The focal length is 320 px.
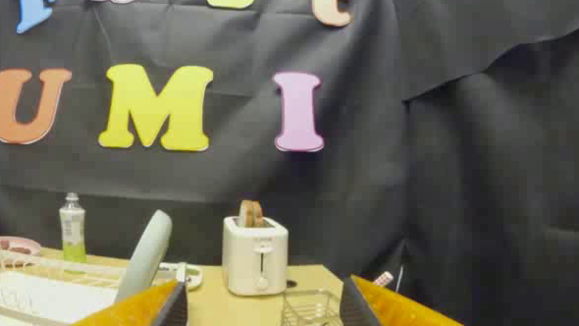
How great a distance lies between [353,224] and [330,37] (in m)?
0.781

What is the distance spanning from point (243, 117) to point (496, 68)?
2.493 feet

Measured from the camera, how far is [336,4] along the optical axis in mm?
1112

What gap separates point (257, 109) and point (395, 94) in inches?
20.25

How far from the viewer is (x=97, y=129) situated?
84.0 cm

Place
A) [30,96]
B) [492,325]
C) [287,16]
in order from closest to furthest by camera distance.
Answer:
[492,325]
[30,96]
[287,16]

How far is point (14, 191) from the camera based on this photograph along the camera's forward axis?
715 millimetres

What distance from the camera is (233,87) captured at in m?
0.986

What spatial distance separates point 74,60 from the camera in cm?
81.9

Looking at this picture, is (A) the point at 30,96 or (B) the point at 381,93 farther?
(B) the point at 381,93

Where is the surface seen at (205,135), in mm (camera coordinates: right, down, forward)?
(-256, -98, 941)

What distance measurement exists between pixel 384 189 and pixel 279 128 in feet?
1.409

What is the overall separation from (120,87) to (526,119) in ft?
3.691

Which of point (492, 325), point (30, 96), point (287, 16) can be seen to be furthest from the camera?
point (287, 16)

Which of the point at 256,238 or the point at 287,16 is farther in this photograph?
the point at 287,16

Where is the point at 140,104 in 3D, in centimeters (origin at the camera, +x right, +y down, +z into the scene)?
(-45.9, -20.9, 89.0)

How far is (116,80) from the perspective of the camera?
2.848 ft

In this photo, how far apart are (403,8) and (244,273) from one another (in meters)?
1.188

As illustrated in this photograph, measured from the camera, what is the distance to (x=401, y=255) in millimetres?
1052

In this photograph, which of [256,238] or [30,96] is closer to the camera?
[256,238]

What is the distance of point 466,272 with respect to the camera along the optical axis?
0.709 m

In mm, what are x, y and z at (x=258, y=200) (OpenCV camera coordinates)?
(-94, 134, 967)

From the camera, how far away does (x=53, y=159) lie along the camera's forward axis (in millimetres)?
780
